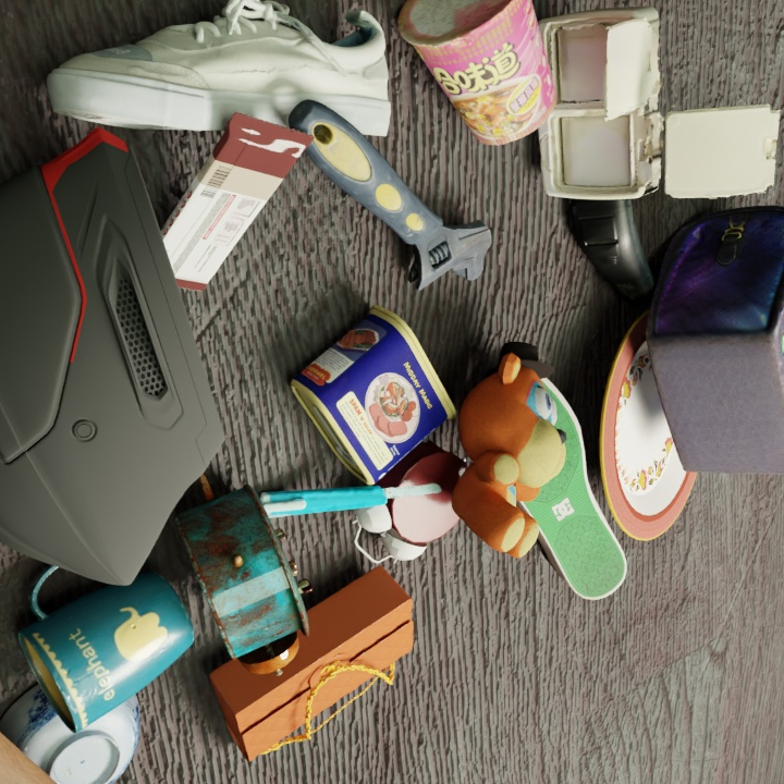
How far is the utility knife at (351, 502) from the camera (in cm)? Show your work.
Edges: (262, 506), (441, 489)
True span across the view ≈ 14.5 cm
Apparent span = sqrt((441 - 262)^2 + (506 - 489)^2) = 180 px
Focal length ≈ 1000 px
Depth = focal length * true span / apparent span = 1000 * 14.5 / 180 = 80.6 cm
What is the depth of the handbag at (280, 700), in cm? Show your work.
Edges: (225, 721), (411, 598)
True span across the view ≈ 19.0 cm
Apparent span = sqrt((411 - 225)^2 + (721 - 598)^2) = 223 px
Depth = focal length * true span / apparent span = 1000 * 19.0 / 223 = 85.2 cm
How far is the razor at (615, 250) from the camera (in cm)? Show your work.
Edges: (602, 200), (630, 301)
True span across the view ≈ 9.4 cm
Apparent span = sqrt((630 - 602)^2 + (301 - 200)^2) = 105 px
Depth = focal length * true span / apparent span = 1000 * 9.4 / 105 = 89.5 cm
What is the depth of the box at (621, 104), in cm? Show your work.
Edges: (538, 130), (780, 130)
True span across the view ≈ 17.8 cm
Apparent span = 780 - 538 = 242 px
Depth = focal length * true span / apparent span = 1000 * 17.8 / 242 = 73.6 cm
